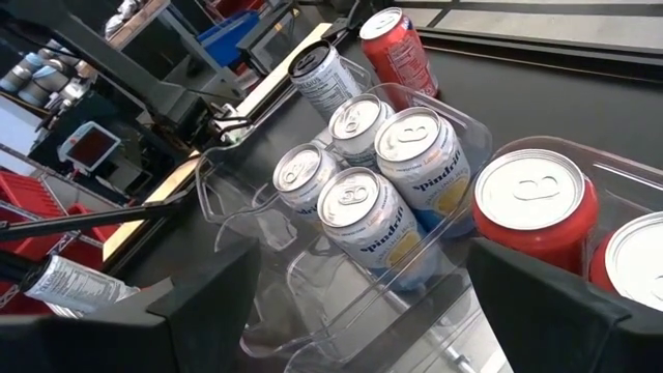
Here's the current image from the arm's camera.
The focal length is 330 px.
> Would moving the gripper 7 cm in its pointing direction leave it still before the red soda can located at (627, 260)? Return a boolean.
false
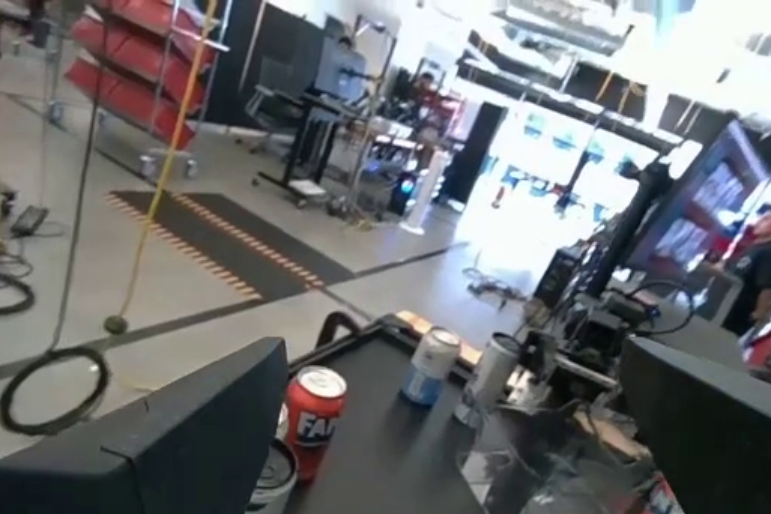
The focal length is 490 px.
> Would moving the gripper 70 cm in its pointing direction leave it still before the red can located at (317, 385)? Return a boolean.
false
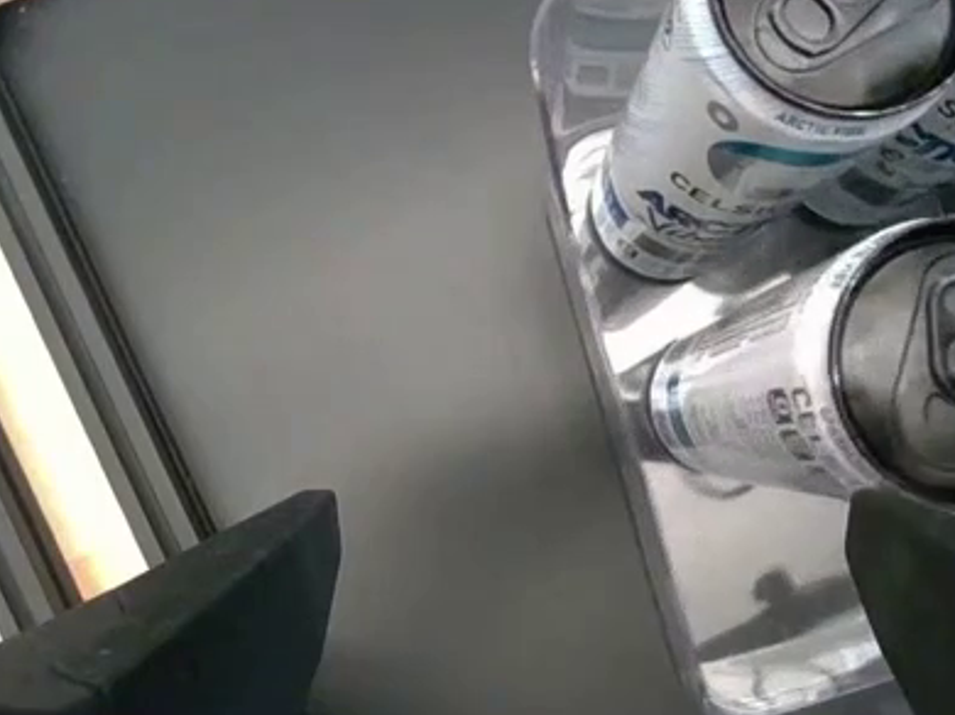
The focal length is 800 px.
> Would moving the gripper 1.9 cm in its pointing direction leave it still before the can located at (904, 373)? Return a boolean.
true
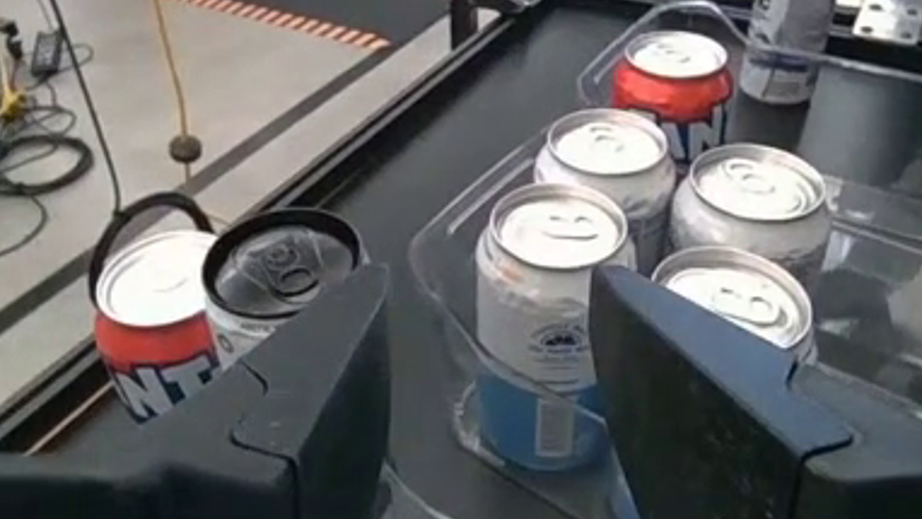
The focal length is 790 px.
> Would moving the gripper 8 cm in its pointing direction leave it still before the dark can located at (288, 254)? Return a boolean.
true
